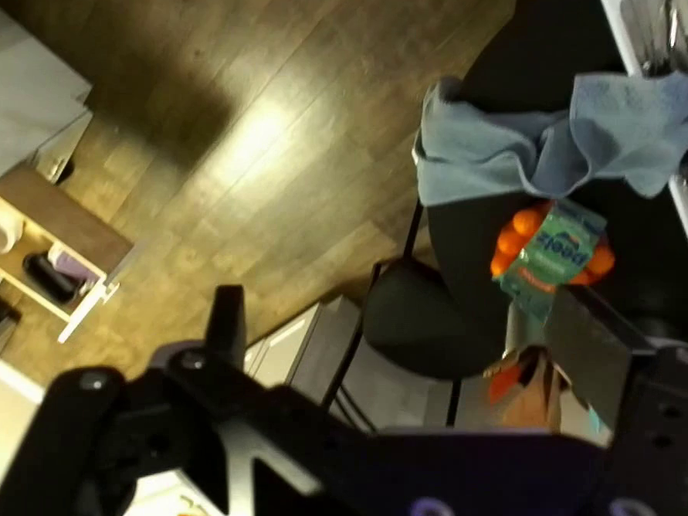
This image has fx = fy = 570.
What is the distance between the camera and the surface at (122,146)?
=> 2.09 m
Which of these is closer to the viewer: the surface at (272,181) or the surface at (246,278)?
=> The surface at (272,181)
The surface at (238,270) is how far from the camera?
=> 2.39 m
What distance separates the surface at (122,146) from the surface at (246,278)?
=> 0.74 m
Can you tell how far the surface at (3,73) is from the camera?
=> 1.70 m
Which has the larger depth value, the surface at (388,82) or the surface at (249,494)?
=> The surface at (388,82)
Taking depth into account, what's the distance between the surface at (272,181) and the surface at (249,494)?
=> 1.95 m
